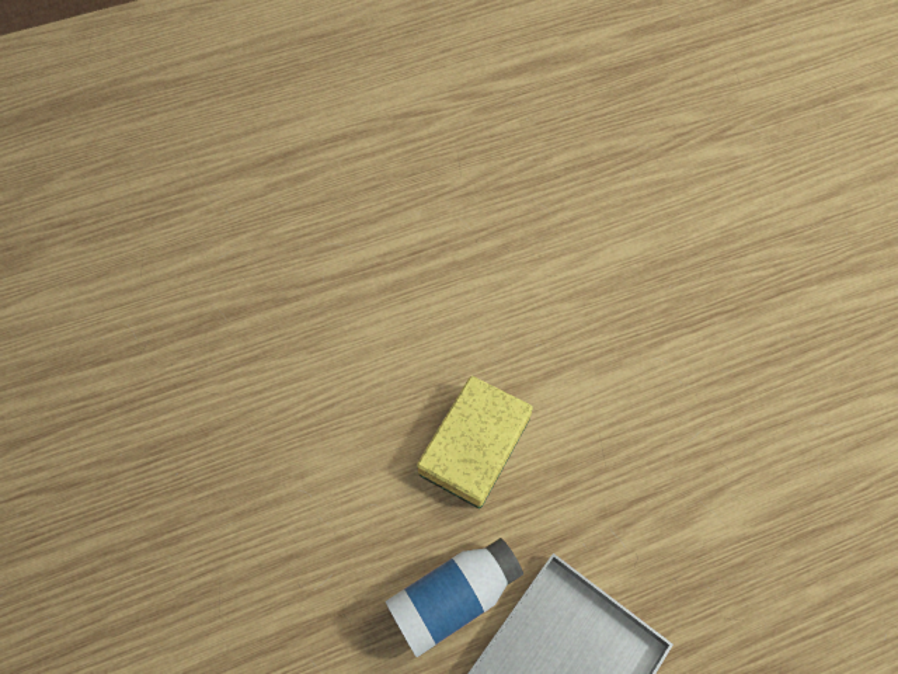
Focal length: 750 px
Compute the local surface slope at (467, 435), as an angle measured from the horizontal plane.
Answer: ~0°
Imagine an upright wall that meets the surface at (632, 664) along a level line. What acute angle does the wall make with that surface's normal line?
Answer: ~0°
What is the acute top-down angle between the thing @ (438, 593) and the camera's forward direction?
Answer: ~60°
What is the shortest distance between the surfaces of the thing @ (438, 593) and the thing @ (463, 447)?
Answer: ~1.2 inches
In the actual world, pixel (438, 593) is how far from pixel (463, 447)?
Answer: ~4.3 inches
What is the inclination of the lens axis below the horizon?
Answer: ~63°
